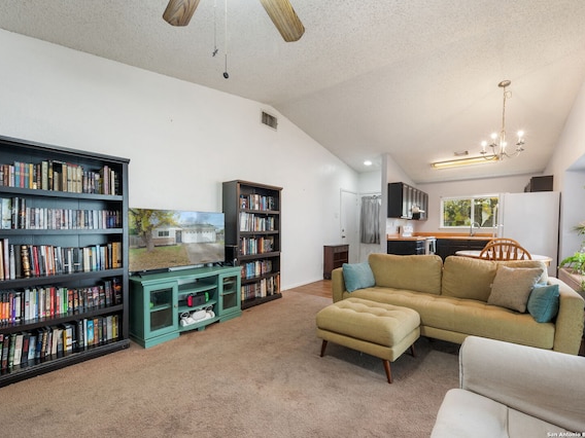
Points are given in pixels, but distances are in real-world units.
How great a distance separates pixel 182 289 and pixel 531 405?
306cm

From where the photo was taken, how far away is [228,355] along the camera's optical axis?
248 cm

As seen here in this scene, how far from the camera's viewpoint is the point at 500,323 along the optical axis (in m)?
2.05

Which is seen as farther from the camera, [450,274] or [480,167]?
[480,167]

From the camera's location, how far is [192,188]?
3.55 metres

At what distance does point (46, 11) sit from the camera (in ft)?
7.14

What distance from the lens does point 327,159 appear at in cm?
573

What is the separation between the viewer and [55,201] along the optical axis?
99.0 inches

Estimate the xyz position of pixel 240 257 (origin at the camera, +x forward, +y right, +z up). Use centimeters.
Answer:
(376, -70, -52)

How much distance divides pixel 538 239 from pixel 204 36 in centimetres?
553

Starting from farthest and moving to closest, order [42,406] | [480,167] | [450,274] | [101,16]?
[480,167] → [450,274] → [101,16] → [42,406]

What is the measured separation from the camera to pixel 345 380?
2.03 meters

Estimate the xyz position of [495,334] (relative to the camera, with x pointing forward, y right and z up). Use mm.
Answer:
(2062, 1590, -904)

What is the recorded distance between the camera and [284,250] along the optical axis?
4.74m

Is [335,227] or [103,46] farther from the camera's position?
[335,227]

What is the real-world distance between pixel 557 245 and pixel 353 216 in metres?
3.72

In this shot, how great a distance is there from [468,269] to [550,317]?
2.43ft

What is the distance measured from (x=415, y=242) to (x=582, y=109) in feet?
9.61

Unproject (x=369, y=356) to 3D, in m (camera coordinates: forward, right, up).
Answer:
(2.42, 0.69, -1.23)

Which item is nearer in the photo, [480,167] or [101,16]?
[101,16]

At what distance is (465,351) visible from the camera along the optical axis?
48.0 inches

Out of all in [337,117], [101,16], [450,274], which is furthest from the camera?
[337,117]

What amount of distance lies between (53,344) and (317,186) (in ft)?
14.2
